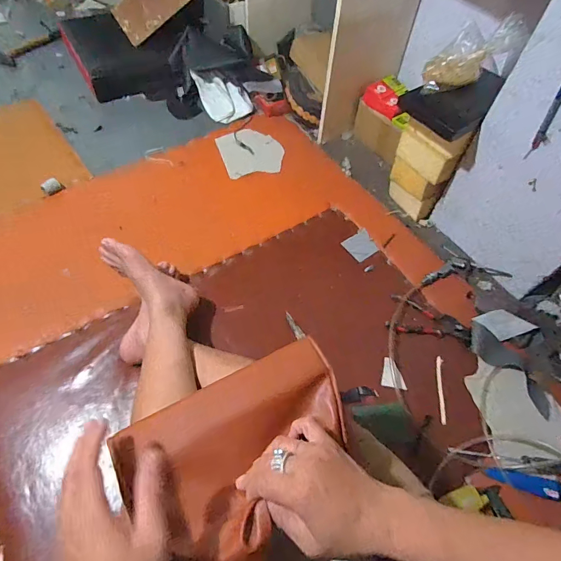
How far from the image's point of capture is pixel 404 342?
893 mm

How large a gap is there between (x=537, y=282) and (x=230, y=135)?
0.98 meters

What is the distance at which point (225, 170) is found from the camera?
3.829 ft

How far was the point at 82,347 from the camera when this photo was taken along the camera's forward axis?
869 mm

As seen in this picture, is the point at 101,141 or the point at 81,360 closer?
the point at 81,360

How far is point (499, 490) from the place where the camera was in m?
0.77

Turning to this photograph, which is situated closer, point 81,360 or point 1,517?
point 1,517

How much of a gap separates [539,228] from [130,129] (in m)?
1.21

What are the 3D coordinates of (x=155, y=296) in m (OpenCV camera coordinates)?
(-0.257, 0.031, 0.781)

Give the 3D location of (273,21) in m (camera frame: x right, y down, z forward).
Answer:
(-0.027, -0.919, 1.258)

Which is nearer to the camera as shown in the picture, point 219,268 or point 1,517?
point 1,517

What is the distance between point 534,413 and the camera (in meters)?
0.83

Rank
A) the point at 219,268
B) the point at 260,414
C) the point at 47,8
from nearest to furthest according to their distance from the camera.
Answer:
the point at 260,414, the point at 219,268, the point at 47,8

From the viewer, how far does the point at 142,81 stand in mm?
1287

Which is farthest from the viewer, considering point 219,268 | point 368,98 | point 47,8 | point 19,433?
point 47,8

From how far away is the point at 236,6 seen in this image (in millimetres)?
1221

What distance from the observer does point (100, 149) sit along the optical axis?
3.829 ft

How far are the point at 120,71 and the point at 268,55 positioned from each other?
0.53 metres

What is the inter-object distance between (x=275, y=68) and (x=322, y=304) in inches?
34.99

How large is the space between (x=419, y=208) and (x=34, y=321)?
3.348 feet

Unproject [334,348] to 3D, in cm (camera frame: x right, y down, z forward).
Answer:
(12.6, 15.5, 90.2)

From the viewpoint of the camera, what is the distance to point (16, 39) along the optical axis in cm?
141.3

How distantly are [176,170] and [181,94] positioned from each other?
357 millimetres
